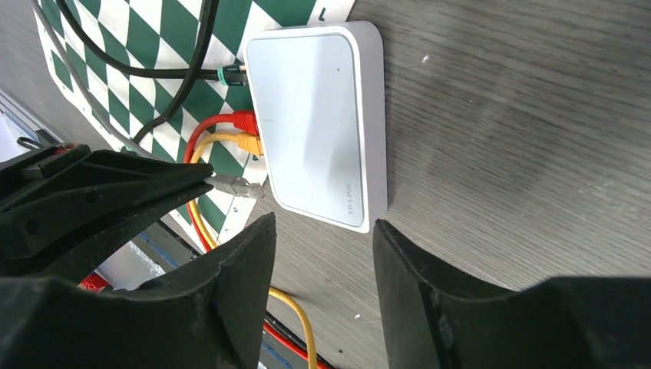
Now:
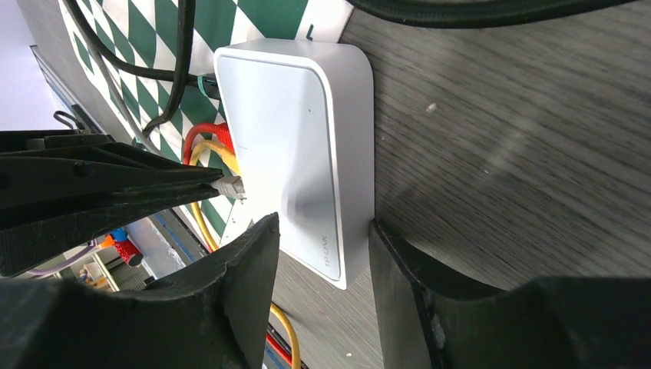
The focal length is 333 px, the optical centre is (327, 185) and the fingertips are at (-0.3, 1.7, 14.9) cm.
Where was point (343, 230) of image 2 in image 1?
[367, 175]
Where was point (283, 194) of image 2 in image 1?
[305, 157]
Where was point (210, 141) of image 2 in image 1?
[219, 133]
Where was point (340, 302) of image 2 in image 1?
[348, 262]
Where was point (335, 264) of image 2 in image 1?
[359, 208]
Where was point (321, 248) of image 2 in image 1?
[344, 197]
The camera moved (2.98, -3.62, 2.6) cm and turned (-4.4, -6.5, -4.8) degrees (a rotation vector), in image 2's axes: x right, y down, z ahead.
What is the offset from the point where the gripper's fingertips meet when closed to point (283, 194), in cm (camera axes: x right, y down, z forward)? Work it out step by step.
In image 1: (305, 157)
Lens distortion: small
With the camera's turn undone = (305, 157) rotated by (4.4, 6.5, 4.8) degrees = (346, 131)
Disparity in x = 346 − 283 = 63 px
Pixels from centre = 346 − 327 = 19 px
Depth = (focal length × move right − pixels from centre × move ahead) ÷ disparity = (333 × 2.98 − 19 × 2.6) ÷ 63 = (992.34 − 49.4) ÷ 63 = 942.94 ÷ 63 = 15.0 cm
Right of the camera = (x − centre x) × depth ÷ focal length = (283 − 327) × 15.0 ÷ 333 = -2.0 cm
Down from the camera = (y − centre y) × depth ÷ focal length = (194 − 185) × 15.0 ÷ 333 = 0.4 cm
From the fingertips = (right, down, depth) − fingertips = (-2.0, 0.4, 15.0) − (-0.3, 1.7, 14.9) = (-1.7, -1.3, 0.1) cm
If I closed now, would that point be between the fingertips? maybe
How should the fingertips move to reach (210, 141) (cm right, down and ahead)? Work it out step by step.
In image 1: (219, 133)
Lens distortion: small
With the camera's turn undone = (219, 133) rotated by (4.4, 6.5, 4.8) degrees = (264, 101)
Disparity in x = 264 − 210 = 54 px
Pixels from centre = 264 − 327 = -63 px
Depth = (focal length × move right − pixels from centre × move ahead) ÷ disparity = (333 × 2.98 − (-63) × 2.6) ÷ 54 = (992.34 − (-163.8)) ÷ 54 = 1156.14 ÷ 54 = 21.4 cm
Right of the camera = (x − centre x) × depth ÷ focal length = (210 − 327) × 21.4 ÷ 333 = -7.5 cm
Down from the camera = (y − centre y) × depth ÷ focal length = (141 − 185) × 21.4 ÷ 333 = -2.8 cm
From the fingertips = (right, down, depth) − fingertips = (-7.5, -2.8, 21.4) − (-0.3, 1.7, 14.9) = (-7.2, -4.5, 6.5) cm
If I closed now, would that point be between the fingertips? no
